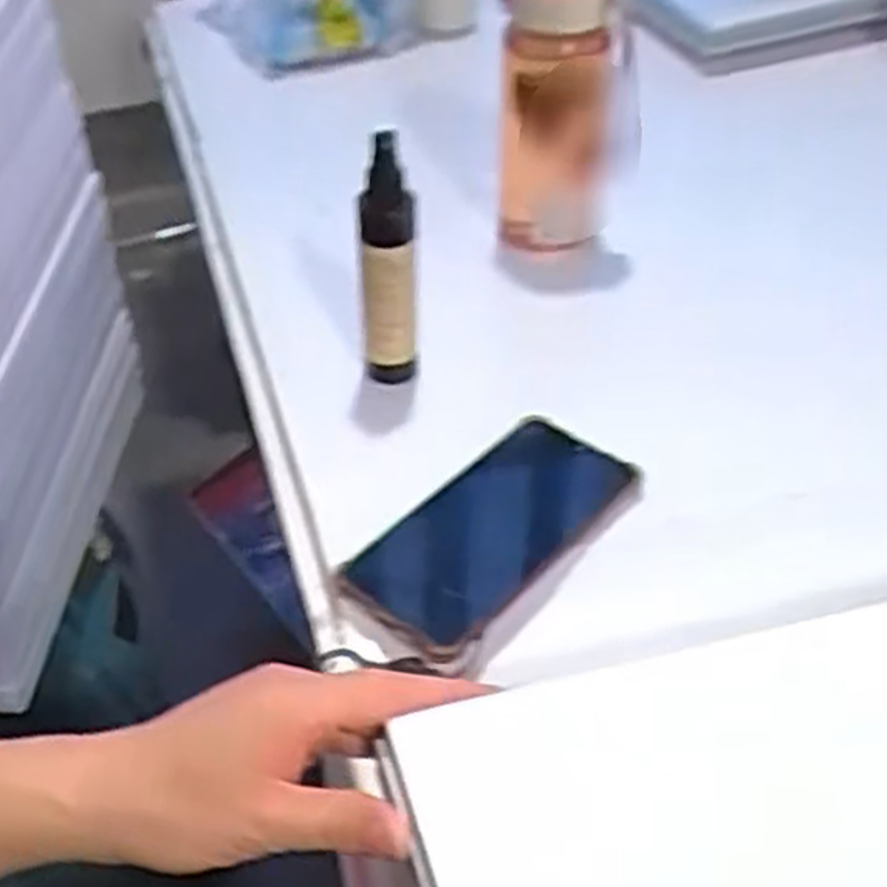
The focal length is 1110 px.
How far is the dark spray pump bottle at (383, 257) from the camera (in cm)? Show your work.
Endpoints: (386, 129), (388, 385)
True size ≈ 14.7 cm
Apparent size = sqrt((388 - 386)^2 + (385 - 129)^2) = 256 px
Distance from the camera = focal length * true size / apparent size = 1110 * 14.7 / 256 = 63.7 cm
